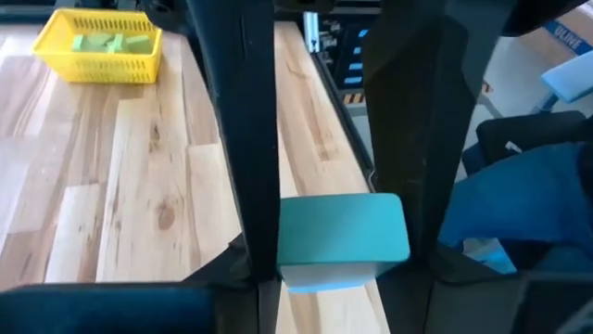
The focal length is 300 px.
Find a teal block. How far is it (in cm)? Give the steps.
Position in the image: (343, 232)
Endpoints: (278, 246), (407, 238)
Size in the image = √((407 − 278)² + (246 − 238)²) = 129 px
Actual size ≈ 3.0 cm
Distance = focal length × actual size / size in the image = 300 × 3.0 / 129 = 7.0 cm
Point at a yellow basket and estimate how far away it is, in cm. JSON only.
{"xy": [81, 66], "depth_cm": 41.3}
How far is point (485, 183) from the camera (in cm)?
81.9
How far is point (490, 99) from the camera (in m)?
2.15
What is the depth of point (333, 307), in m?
0.31
